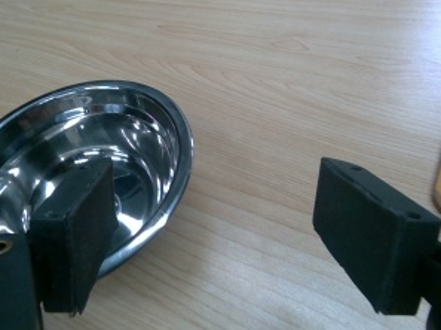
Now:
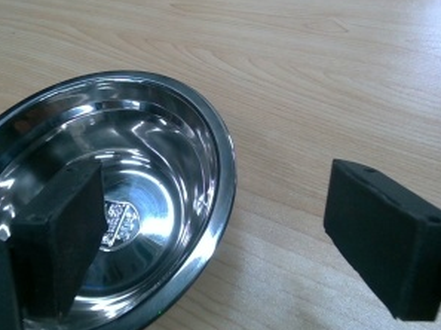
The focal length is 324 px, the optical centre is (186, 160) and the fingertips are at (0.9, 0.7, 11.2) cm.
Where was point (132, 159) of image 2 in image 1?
[114, 155]
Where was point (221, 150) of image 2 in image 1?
[183, 143]
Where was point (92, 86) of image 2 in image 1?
[84, 93]
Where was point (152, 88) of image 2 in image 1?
[133, 95]
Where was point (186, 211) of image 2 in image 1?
[156, 197]
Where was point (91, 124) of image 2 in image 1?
[82, 125]
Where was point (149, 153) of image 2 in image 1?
[128, 150]
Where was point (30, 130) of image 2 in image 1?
[29, 128]
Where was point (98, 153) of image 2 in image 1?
[86, 150]
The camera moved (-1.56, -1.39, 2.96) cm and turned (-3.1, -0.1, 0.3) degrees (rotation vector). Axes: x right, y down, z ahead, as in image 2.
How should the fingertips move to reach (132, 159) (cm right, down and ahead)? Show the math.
In image 1: (114, 155)
Lens distortion: small
Without the rotation = (114, 155) rotated by (3.1, 0.1, -0.3) degrees = (114, 138)
Disparity in y = 138 - 159 = -21 px
Pixels from centre = 138 - 160 = -22 px
Depth = (focal length * move down - pixels from centre * move ahead) / disparity = (324 * (-1.39) - (-22) * 2.96) / (-21) = (-450.36 - (-65.12)) / (-21) = -385.24 / (-21) = 18.3 cm
Right of the camera = (x - centre x) * depth / focal length = (132 - 186) * 18.3 / 324 = -3.1 cm
Down from the camera = (y - centre y) * depth / focal length = (159 - 160) * 18.3 / 324 = -0.1 cm
Offset = (right, down, depth) - fingertips = (-3.1, -0.1, 18.3) - (0.9, 0.7, 11.2) = (-4.0, -0.8, 7.1) cm
Would closing now pinch that exact spot? no
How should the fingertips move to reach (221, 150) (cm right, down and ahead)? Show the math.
In image 1: (183, 143)
Lens distortion: small
Without the rotation = (183, 143) rotated by (3.1, 0.1, -0.3) degrees = (183, 125)
Disparity in x = 183 - 221 = -38 px
Pixels from centre = 183 - 186 = -3 px
Depth = (focal length * move right - pixels from centre * move ahead) / disparity = (324 * (-1.56) - (-3) * 2.96) / (-38) = (-505.44 - (-8.88)) / (-38) = -496.56 / (-38) = 13.1 cm
Right of the camera = (x - centre x) * depth / focal length = (221 - 186) * 13.1 / 324 = 1.4 cm
Down from the camera = (y - centre y) * depth / focal length = (150 - 160) * 13.1 / 324 = -0.4 cm
Offset = (right, down, depth) - fingertips = (1.4, -0.4, 13.1) - (0.9, 0.7, 11.2) = (0.5, -1.1, 1.9) cm
Would closing now pinch that exact spot? no
